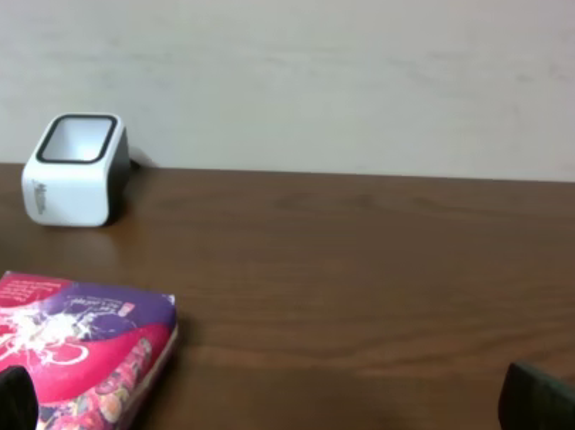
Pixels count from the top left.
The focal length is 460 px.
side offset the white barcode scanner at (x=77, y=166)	left by 18.4 cm
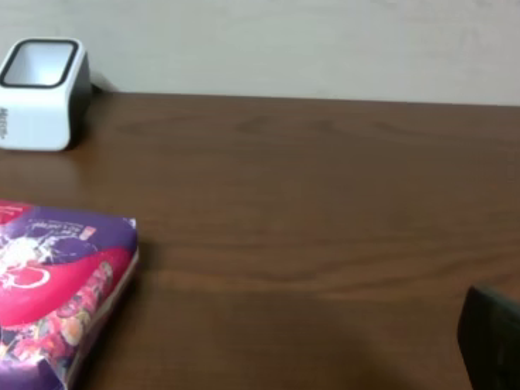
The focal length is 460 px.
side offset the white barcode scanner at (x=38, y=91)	left by 18.4 cm
